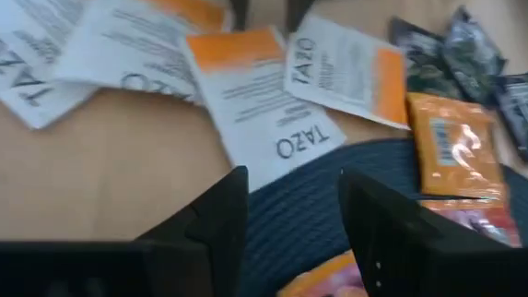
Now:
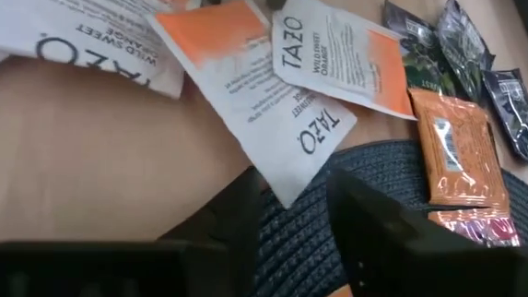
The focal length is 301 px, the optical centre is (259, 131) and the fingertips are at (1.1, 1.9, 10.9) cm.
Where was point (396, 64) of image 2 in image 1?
[398, 78]
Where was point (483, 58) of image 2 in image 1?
[491, 64]
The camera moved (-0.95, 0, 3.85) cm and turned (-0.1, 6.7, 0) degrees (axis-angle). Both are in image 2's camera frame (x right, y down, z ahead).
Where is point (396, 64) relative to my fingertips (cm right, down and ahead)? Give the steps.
Same point in image 1: (398, 78)
Lens distortion: small
Corrected for the turn = (398, 78) rotated by (0.1, -6.7, 0) degrees = (357, 80)
Parallax in x = 357 - 396 = -39 px
Pixels from centre = 357 - 259 = 98 px
Depth = (focal length · move right - pixels from centre · move ahead) / parallax = (301 · (-0.95) - 98 · 3.85) / (-39) = (-285.95 - 377.3) / (-39) = -663.25 / (-39) = 17.0 cm
Right of the camera = (x - centre x) · depth / focal length = (396 - 259) · 17.0 / 301 = 7.7 cm
Down from the camera = (y - centre y) · depth / focal length = (64 - 131) · 17.0 / 301 = -3.8 cm
Offset = (right, down, depth) - fingertips = (7.7, -3.8, 17.0) - (1.1, 1.9, 10.9) = (6.6, -5.7, 6.1) cm
Between the fingers? no
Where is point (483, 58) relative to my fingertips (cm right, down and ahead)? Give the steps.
Same point in image 1: (491, 64)
Lens distortion: small
Corrected for the turn = (491, 64) rotated by (0.1, -6.7, 0) degrees = (439, 69)
Parallax in x = 439 - 483 = -44 px
Pixels from centre = 439 - 259 = 180 px
Depth = (focal length · move right - pixels from centre · move ahead) / parallax = (301 · (-0.95) - 180 · 3.85) / (-44) = (-285.95 - 693) / (-44) = -978.95 / (-44) = 22.2 cm
Right of the camera ≈ 16.8 cm
Down from the camera ≈ -5.4 cm
Offset = (right, down, depth) - fingertips = (16.8, -5.4, 22.2) - (1.1, 1.9, 10.9) = (15.7, -7.3, 11.3) cm
Between the fingers? no
